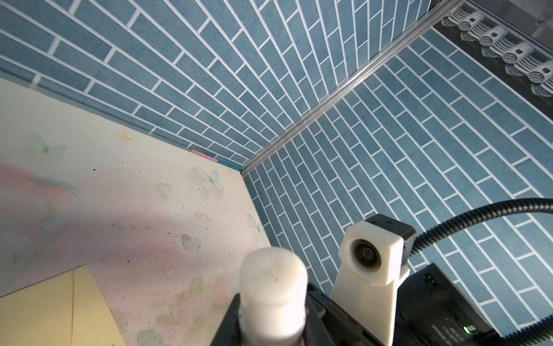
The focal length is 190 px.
Would the white glue stick at x=273, y=287 be more than 6 in from the camera in this shot? Write 1 for yes and 0 for no.
0
Camera distance of the point at x=52, y=118 (inches)?
13.3 in
Which has the larger depth value, the point at x=268, y=290 or the point at x=376, y=98?
the point at x=376, y=98
Which sits further from the lens, the point at x=241, y=172 or the point at x=493, y=272?
the point at x=241, y=172
How long would a straight line from the point at x=485, y=132 to the white glue stick at x=273, y=287 be (inches)?
31.5 in
